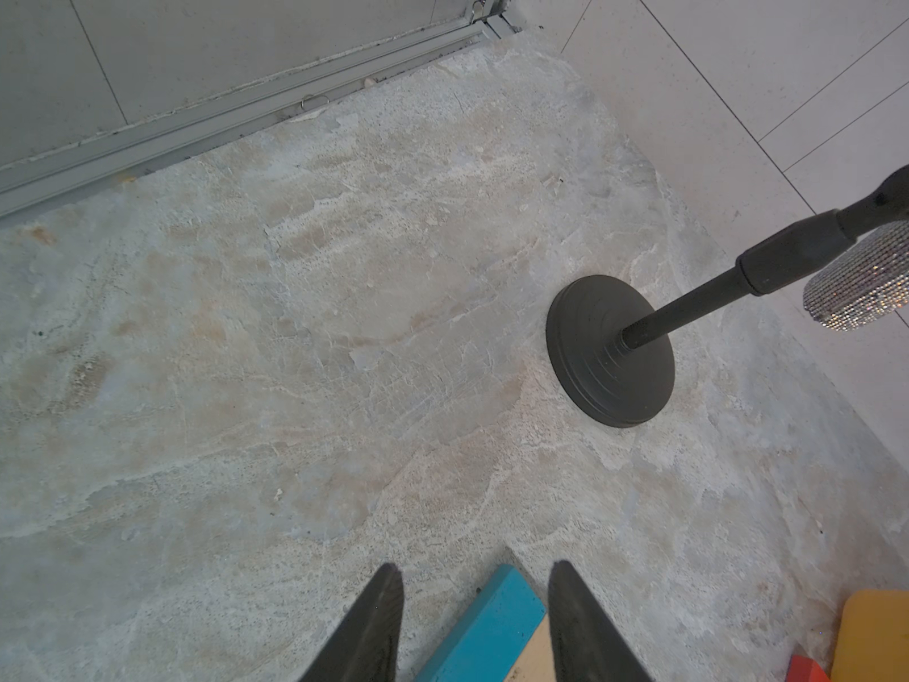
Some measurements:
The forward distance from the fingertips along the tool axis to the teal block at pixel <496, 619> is 5.2cm.
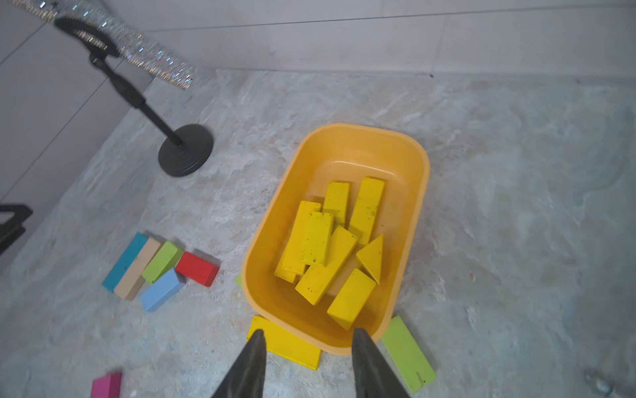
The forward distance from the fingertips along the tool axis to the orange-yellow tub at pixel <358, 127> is 25.4cm.
